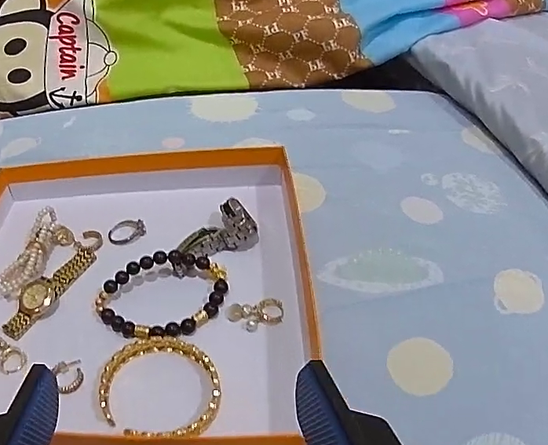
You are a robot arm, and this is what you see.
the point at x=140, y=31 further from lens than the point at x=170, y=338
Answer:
yes
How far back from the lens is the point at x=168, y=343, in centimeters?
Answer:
23.5cm
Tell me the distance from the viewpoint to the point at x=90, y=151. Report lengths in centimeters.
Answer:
38.4cm
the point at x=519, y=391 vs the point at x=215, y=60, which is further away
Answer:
the point at x=215, y=60
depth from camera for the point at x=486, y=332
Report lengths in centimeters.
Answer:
24.6cm
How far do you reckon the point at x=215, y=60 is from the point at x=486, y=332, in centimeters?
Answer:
41.2cm
